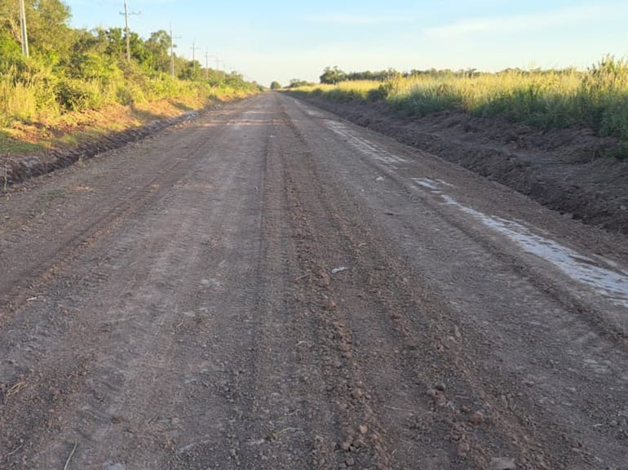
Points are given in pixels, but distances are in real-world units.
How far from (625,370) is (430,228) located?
3469mm

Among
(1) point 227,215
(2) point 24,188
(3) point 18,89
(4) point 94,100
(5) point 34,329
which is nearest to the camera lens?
(5) point 34,329

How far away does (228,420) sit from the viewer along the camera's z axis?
9.38 feet

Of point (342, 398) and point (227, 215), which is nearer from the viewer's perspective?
point (342, 398)

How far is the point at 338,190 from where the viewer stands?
29.0 feet

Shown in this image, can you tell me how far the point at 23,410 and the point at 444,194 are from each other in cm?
734

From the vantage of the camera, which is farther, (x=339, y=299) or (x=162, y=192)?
(x=162, y=192)

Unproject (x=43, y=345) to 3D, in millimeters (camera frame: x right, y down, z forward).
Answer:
(-1860, 760, 3588)

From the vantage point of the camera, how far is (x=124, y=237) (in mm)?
6043

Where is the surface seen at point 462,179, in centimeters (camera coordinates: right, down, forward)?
(304, -112, 1066)

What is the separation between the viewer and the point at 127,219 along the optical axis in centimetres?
675

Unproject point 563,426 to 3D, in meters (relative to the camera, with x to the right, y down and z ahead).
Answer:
(1.40, 1.07, 2.91)

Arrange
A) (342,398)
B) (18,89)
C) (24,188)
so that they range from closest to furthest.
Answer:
(342,398) < (24,188) < (18,89)

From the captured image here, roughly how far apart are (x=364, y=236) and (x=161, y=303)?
2.78 meters

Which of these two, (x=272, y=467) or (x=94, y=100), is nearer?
(x=272, y=467)

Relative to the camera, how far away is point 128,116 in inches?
802

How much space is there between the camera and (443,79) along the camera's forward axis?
985 inches

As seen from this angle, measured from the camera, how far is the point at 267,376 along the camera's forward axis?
3.29 meters

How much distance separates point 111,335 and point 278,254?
2.19m

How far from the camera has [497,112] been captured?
16.3 metres

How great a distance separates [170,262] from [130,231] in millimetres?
1252

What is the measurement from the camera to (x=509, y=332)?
157 inches

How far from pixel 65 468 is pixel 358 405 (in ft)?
5.06
